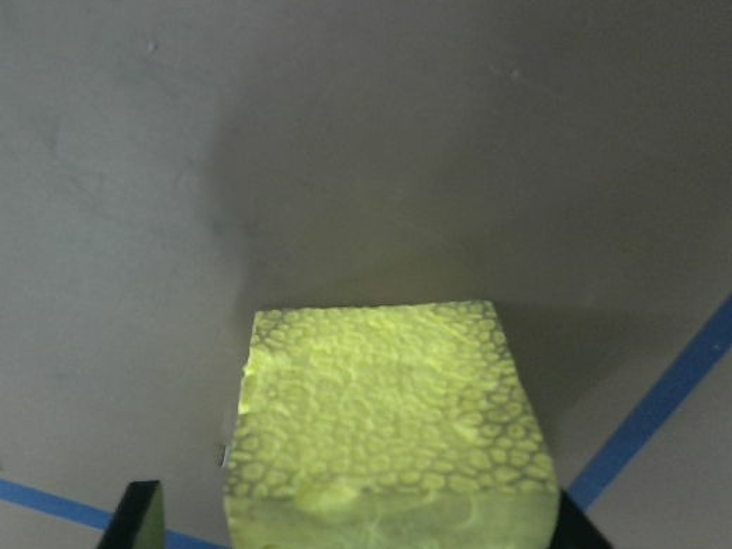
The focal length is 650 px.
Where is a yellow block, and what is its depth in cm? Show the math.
Location: (392, 469)
Endpoints: (232, 452), (546, 452)
Size in the image = 546 - 232 = 314 px
Actual size ≈ 6.0 cm
Distance = focal length * actual size / size in the image = 650 * 6.0 / 314 = 12.4 cm
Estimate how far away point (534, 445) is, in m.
0.12
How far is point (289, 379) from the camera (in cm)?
14.4
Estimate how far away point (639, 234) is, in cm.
15.0
